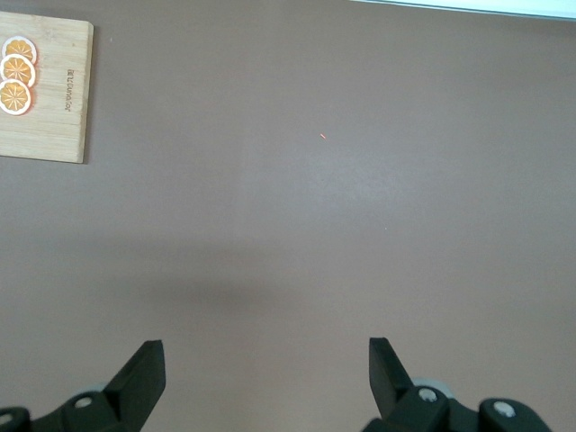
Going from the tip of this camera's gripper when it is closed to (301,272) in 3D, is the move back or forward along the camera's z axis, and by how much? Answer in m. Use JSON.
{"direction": "forward", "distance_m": 0.449}

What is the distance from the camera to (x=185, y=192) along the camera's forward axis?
1.992 feet

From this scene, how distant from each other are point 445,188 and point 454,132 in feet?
0.322

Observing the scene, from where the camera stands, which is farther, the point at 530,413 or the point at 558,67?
the point at 558,67

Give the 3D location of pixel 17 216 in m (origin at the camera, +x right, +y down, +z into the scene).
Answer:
(-0.481, -0.002, 0.608)

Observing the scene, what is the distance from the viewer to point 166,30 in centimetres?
59.7

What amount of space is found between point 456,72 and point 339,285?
423 millimetres

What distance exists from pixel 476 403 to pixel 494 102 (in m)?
0.537

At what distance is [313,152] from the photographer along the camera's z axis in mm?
604

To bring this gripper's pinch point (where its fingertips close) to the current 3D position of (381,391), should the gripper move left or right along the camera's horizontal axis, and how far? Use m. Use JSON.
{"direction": "right", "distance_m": 0.046}

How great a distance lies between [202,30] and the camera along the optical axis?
59.7 cm

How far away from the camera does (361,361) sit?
2.029ft

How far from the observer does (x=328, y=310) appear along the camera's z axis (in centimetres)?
61.5

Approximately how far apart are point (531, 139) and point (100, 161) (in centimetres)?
75.4

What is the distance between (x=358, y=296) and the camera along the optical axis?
614 mm

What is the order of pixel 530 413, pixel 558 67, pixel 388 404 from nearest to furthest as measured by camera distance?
pixel 530 413
pixel 388 404
pixel 558 67

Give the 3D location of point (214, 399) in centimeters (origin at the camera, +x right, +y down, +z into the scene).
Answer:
(-13.6, 32.6, 62.1)

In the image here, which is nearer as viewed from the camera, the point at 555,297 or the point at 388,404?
the point at 388,404

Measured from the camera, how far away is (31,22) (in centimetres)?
57.8

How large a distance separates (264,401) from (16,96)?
0.677m

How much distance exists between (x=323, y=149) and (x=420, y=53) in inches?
9.30

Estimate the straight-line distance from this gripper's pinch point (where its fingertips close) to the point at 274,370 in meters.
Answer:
0.503

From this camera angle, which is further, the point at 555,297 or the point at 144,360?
the point at 555,297

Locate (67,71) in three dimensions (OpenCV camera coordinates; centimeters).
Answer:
(-37.6, -24.7, 58.3)

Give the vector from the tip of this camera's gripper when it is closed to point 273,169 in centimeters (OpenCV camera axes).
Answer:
(-1.9, -14.3, 44.2)

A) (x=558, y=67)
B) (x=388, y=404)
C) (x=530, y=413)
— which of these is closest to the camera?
(x=530, y=413)

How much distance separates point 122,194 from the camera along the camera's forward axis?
60.7cm
